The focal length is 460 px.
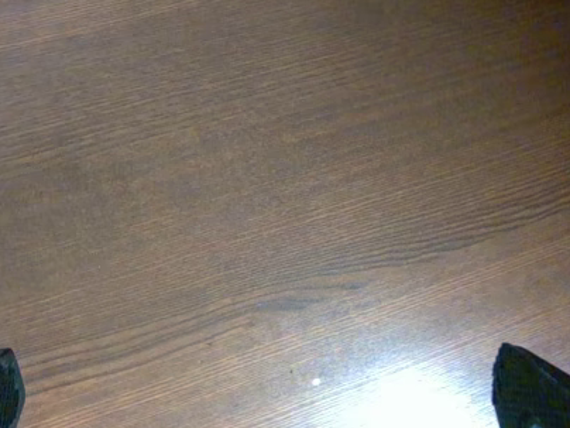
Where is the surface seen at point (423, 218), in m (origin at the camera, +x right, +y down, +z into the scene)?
(0.121, 0.004, 0.415)

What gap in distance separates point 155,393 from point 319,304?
0.146 meters

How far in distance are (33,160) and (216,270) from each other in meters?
0.170

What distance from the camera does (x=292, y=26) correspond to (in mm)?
413

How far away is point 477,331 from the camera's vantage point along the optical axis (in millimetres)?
412

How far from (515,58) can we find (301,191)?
0.257 m

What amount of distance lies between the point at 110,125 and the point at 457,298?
1.080 feet

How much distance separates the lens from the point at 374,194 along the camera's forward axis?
40.7cm

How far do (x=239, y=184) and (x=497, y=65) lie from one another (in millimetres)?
279

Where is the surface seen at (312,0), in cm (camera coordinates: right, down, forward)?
(2.5, -19.6, 42.2)

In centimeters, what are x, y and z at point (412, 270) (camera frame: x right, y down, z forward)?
(10.8, 4.8, 40.5)

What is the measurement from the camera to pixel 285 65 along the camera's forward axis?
15.97 inches

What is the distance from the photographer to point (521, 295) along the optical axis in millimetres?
426

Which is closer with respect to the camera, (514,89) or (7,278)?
(7,278)

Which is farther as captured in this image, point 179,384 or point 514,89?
point 514,89

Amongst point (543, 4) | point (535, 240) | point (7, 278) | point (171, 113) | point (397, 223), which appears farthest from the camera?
point (543, 4)

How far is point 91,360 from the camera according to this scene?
33.5cm

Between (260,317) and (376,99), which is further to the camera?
(376,99)

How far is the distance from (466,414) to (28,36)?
48.2 centimetres

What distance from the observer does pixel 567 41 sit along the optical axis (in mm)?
480

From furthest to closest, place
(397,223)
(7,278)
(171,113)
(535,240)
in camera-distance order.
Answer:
(535,240) → (397,223) → (171,113) → (7,278)

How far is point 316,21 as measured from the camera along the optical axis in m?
0.420

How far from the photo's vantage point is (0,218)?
13.10 inches
